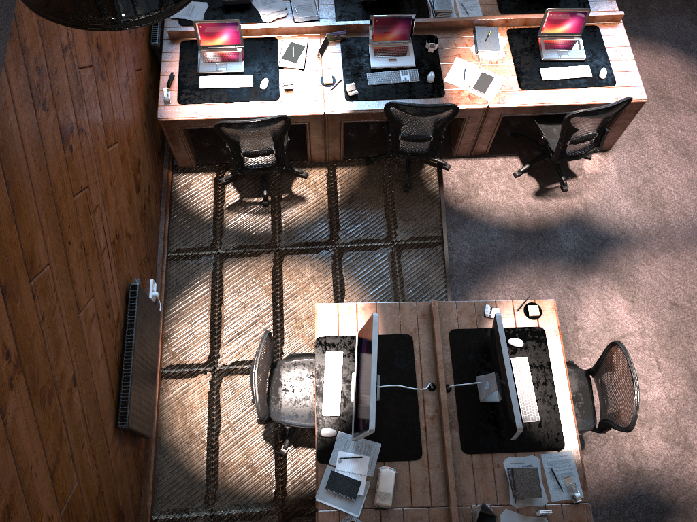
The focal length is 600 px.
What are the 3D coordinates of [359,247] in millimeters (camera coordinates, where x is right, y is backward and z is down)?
(99, -5322, -123)

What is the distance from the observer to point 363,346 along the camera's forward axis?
12.7 feet

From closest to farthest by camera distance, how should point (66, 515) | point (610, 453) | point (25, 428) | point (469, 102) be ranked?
point (25, 428) < point (66, 515) < point (610, 453) < point (469, 102)

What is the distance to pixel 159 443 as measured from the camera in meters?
4.62

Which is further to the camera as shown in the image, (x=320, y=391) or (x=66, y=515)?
(x=320, y=391)

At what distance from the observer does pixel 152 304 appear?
4.61 meters

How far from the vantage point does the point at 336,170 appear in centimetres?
564

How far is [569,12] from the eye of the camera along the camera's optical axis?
5.16 m

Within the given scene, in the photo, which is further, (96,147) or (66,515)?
(96,147)

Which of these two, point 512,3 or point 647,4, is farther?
point 647,4

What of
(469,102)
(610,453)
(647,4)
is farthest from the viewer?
(647,4)

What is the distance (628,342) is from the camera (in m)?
5.02

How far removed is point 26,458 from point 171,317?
2312 millimetres

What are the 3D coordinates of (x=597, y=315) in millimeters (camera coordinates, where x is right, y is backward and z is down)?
(2111, -5109, 464)

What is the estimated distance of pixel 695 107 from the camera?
6.01m

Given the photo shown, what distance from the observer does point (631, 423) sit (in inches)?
147

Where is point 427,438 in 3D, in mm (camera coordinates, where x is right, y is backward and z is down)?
(521, -3964, 1164)

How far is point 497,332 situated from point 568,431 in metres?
0.93

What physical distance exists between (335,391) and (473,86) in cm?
282

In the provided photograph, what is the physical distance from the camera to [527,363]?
416cm

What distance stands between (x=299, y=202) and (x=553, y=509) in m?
3.21

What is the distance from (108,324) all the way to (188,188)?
196 cm

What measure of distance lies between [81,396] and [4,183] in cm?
133
